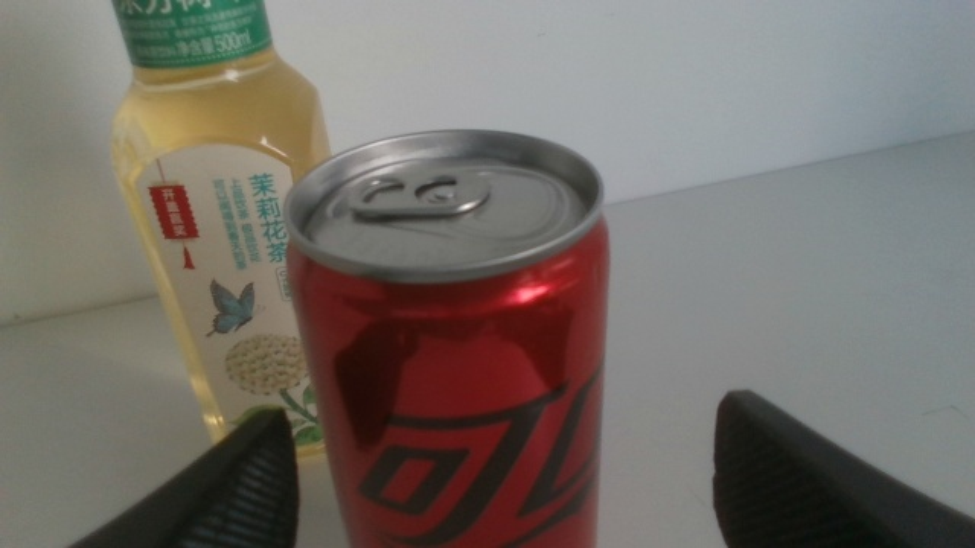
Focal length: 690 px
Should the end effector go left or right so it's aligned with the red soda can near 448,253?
left

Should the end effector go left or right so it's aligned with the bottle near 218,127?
left

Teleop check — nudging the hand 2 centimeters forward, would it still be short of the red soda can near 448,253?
yes

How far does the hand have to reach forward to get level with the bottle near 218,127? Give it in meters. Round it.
about 0.09 meters

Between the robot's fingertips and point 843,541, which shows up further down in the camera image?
point 843,541

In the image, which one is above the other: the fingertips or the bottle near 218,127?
the bottle near 218,127

